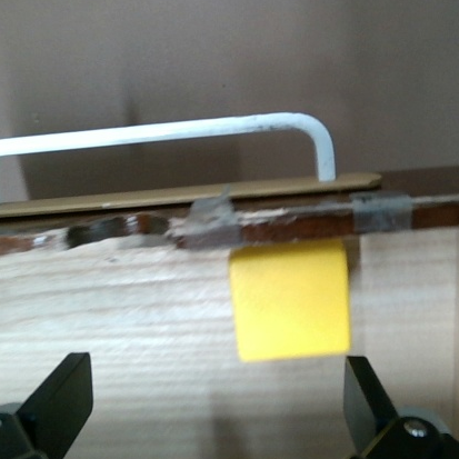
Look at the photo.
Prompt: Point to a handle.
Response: (148, 133)

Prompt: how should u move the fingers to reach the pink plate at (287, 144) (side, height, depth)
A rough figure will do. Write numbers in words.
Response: pink plate not found

